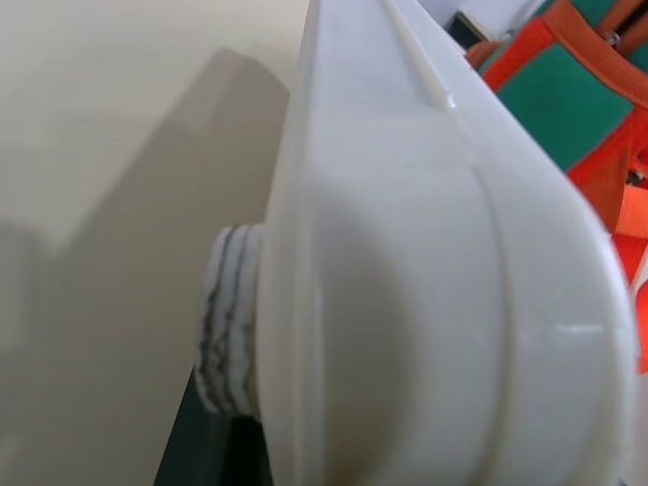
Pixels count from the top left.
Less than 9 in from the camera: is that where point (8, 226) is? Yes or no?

yes

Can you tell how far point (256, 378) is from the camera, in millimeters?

64 mm

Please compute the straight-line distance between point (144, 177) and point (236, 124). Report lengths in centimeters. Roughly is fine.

6 cm

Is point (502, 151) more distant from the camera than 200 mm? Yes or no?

no

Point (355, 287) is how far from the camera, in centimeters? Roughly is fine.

6 cm

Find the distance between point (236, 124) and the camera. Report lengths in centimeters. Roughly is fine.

19 cm

